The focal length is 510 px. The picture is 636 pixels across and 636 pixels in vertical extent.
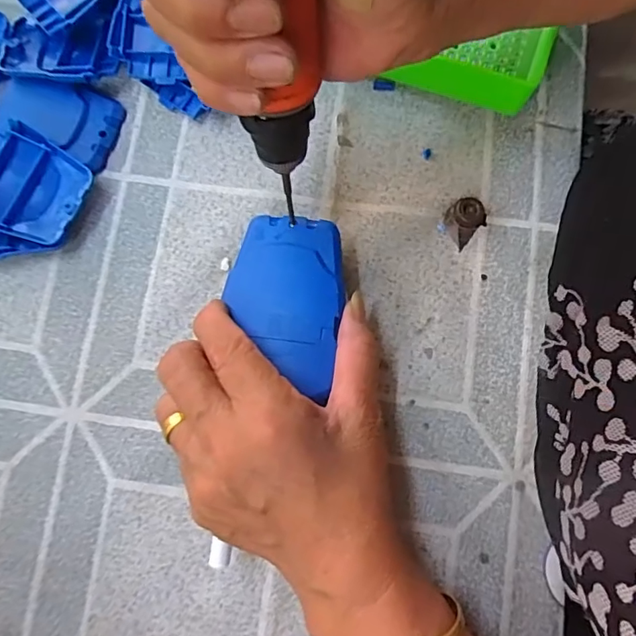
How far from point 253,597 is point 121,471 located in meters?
0.092

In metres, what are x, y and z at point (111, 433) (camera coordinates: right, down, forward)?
(-0.108, 0.060, 0.268)

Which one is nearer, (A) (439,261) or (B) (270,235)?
(B) (270,235)

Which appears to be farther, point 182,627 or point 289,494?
point 182,627

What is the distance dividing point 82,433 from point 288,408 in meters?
0.131

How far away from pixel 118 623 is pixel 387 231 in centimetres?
24.3

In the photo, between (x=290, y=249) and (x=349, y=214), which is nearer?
(x=290, y=249)

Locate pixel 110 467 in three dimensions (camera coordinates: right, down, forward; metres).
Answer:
(-0.107, 0.077, 0.264)

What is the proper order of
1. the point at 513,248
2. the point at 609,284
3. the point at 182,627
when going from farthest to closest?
the point at 513,248, the point at 182,627, the point at 609,284

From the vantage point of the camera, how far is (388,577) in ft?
0.665

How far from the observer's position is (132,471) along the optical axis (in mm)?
264

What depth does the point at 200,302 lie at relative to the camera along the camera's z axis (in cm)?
28.0

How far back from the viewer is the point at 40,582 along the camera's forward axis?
0.256m

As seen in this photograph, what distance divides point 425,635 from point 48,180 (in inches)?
11.28

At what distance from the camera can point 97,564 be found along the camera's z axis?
10.14 inches

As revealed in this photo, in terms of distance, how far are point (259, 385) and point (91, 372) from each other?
0.118 m

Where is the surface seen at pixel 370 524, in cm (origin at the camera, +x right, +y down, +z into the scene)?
(2.1, 8.3, 20.5)

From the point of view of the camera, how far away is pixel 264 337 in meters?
0.241

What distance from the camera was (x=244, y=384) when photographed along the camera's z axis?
0.206 meters

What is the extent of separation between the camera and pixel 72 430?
0.880 ft

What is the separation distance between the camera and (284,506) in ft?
0.660

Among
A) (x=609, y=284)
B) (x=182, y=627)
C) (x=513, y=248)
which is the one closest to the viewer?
(x=609, y=284)

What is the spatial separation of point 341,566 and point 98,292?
0.615ft
